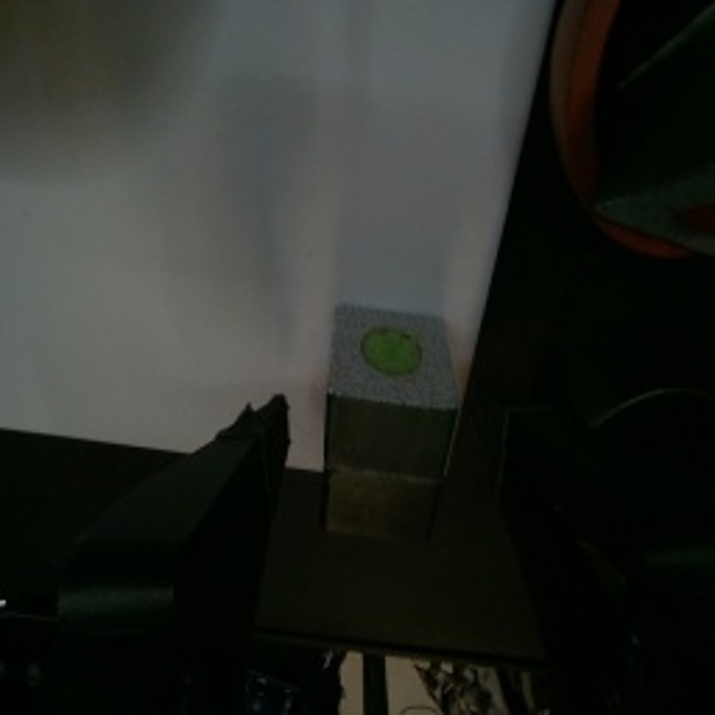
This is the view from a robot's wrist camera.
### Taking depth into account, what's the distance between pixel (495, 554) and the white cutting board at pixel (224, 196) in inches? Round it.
Best guess: 7 in.

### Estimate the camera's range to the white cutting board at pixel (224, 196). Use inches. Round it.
Approximately 5 in.

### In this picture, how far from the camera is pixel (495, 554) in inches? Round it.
The camera is 8 in from pixel (495, 554).

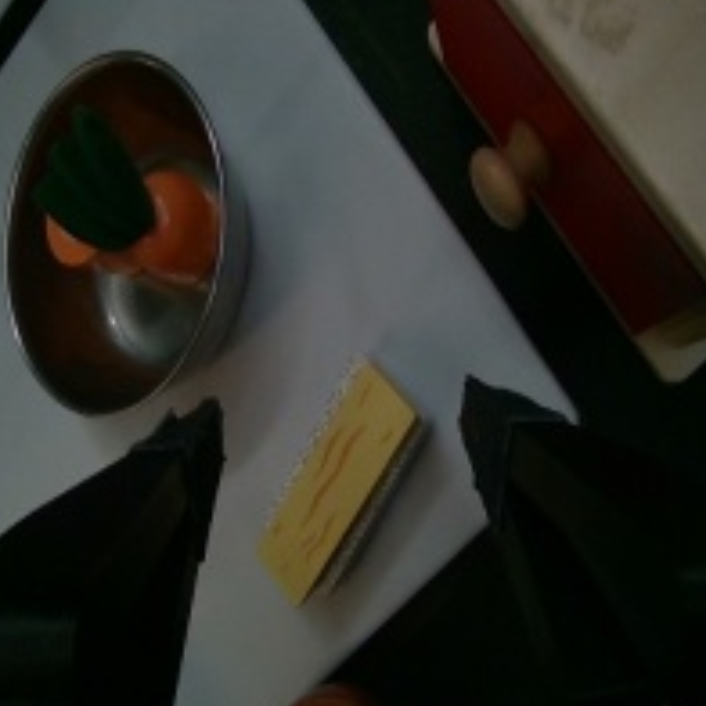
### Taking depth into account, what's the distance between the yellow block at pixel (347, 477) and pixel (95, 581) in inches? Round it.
Best guess: 6 in.

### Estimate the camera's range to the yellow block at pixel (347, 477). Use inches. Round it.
Approximately 9 in.

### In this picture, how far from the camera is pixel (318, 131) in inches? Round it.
The camera is 11 in from pixel (318, 131).

